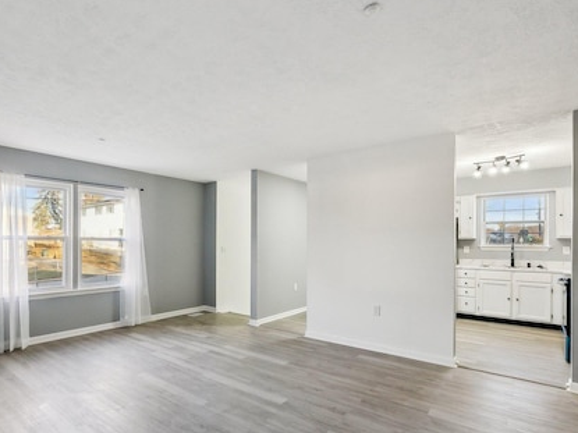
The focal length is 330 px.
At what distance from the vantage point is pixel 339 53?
231cm

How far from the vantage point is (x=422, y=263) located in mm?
4098

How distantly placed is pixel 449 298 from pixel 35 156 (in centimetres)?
540

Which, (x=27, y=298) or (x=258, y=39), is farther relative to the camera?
(x=27, y=298)

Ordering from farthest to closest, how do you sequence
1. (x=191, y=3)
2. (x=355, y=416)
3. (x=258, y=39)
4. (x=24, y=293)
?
(x=24, y=293) > (x=355, y=416) > (x=258, y=39) > (x=191, y=3)

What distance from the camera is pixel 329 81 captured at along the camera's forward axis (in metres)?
2.68

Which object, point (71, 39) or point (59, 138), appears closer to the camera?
point (71, 39)

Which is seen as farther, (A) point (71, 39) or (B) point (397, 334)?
(B) point (397, 334)

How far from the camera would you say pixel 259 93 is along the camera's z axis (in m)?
2.81

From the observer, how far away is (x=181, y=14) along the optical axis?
5.98ft

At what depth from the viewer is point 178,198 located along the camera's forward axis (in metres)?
6.09

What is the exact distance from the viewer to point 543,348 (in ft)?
15.1

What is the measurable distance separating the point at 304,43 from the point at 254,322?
4211mm

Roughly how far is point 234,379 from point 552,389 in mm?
2916

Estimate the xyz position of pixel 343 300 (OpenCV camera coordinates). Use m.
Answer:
(0.68, 1.14, 4.56)

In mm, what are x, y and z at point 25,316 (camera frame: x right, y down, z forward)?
(-3363, 1276, 3700)

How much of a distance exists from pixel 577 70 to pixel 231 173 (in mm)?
4247

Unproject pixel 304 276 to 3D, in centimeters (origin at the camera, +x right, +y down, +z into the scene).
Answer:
(24, 120, 658)

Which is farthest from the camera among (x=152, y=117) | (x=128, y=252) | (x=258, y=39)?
(x=128, y=252)

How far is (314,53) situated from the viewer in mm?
2289

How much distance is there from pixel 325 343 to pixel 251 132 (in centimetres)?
288

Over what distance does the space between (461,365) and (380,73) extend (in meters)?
3.17

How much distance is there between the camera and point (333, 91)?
9.36 ft
